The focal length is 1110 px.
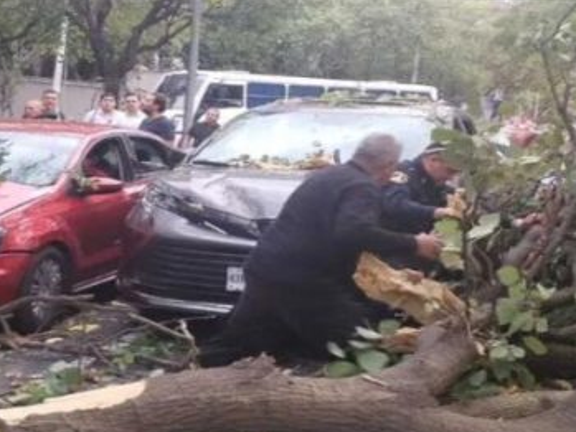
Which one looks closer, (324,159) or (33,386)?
(33,386)

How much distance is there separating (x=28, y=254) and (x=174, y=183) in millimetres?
988

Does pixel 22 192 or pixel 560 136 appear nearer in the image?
pixel 560 136

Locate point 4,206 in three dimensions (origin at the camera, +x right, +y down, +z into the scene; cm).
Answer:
(-176, -6, 682)

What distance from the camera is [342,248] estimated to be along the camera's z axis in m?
4.94

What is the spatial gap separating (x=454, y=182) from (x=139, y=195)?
8.19 ft

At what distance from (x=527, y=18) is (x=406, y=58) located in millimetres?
40210

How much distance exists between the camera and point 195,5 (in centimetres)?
1796

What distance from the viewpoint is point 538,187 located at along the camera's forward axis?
552cm

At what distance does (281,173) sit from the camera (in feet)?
23.2

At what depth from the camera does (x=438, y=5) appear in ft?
153

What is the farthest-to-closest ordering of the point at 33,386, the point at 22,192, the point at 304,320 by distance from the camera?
the point at 22,192 → the point at 304,320 → the point at 33,386

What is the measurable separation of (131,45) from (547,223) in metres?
19.2

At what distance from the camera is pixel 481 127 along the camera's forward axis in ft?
16.5

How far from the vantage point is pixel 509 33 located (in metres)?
5.25

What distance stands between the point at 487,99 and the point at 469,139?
2.60 feet

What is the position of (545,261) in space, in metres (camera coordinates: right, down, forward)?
(1.10, 0.19, 4.74)

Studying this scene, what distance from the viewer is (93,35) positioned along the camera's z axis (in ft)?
74.5

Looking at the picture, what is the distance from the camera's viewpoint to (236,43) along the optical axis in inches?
1516

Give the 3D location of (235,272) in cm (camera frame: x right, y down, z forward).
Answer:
(-30, 32, 629)

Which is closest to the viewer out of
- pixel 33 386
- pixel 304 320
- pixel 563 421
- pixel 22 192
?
pixel 563 421

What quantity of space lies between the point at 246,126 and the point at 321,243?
3210mm

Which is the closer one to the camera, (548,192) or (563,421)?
(563,421)
